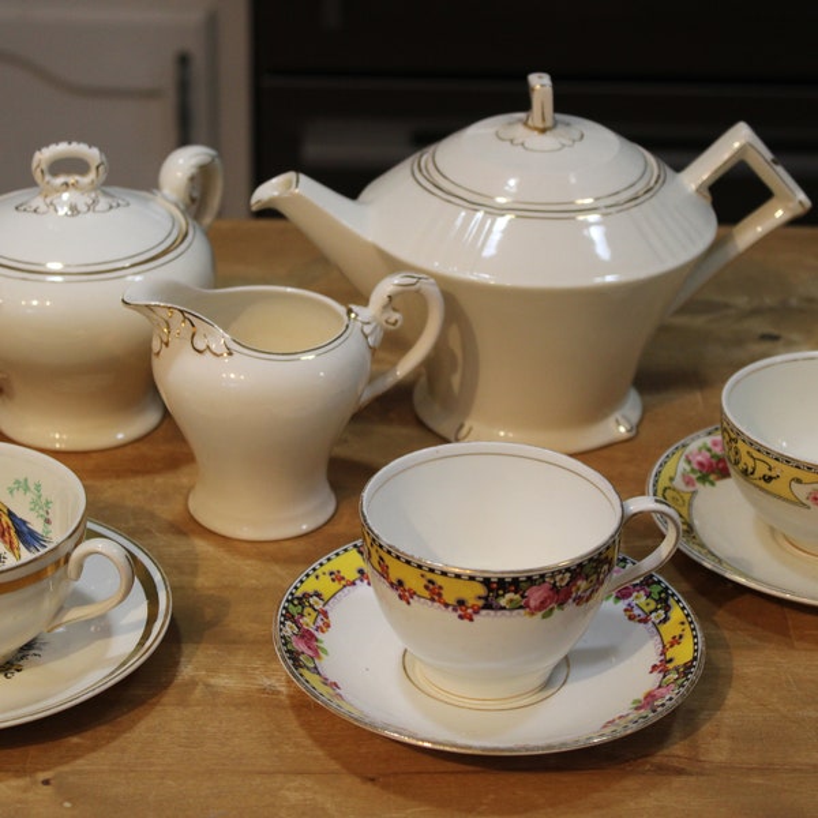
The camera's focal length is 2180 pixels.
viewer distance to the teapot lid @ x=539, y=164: 0.900 m
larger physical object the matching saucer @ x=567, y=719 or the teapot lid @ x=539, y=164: the matching saucer
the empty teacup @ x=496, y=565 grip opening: 0.093 m
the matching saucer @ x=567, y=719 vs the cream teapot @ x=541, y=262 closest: the matching saucer
